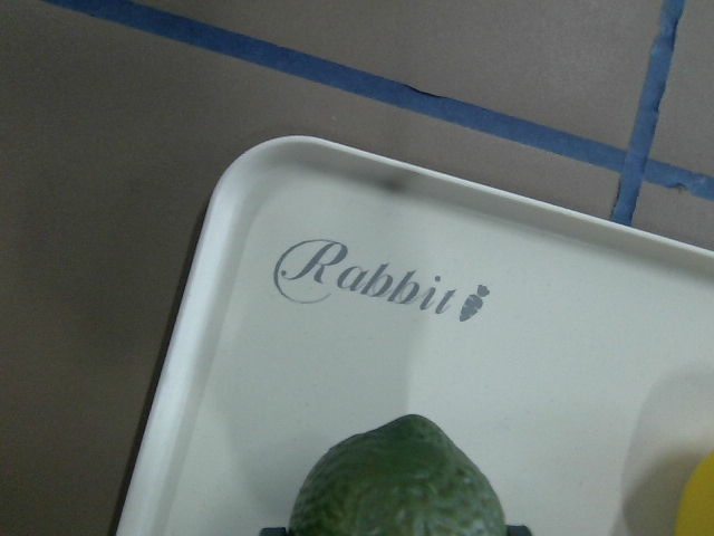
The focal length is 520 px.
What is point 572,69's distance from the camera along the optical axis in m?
0.219

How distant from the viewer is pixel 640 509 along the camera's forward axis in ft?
0.713

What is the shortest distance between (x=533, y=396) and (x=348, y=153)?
12.5cm

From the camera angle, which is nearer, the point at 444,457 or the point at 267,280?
the point at 444,457

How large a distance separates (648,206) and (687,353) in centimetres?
6.5

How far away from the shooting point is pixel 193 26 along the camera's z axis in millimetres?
206

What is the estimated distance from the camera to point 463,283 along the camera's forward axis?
213 millimetres

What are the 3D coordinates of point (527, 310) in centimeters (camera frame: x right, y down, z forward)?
(7.0, 1.7, 21.5)

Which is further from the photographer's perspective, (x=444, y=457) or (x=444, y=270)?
(x=444, y=270)

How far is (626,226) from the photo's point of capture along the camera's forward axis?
220mm

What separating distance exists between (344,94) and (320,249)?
2.51 inches

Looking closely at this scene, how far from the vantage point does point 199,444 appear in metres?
0.204

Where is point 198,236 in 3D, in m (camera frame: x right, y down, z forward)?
(-0.063, -0.014, 0.206)

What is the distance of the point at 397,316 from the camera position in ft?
0.690

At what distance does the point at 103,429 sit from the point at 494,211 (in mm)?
178

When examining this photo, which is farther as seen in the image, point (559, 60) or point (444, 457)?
point (559, 60)

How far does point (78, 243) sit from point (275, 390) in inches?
3.77

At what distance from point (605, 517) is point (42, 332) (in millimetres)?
240

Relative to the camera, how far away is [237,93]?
20.7 cm

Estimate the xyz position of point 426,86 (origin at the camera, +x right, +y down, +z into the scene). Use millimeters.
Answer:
(28, -76, 213)

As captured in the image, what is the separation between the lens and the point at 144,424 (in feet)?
0.669
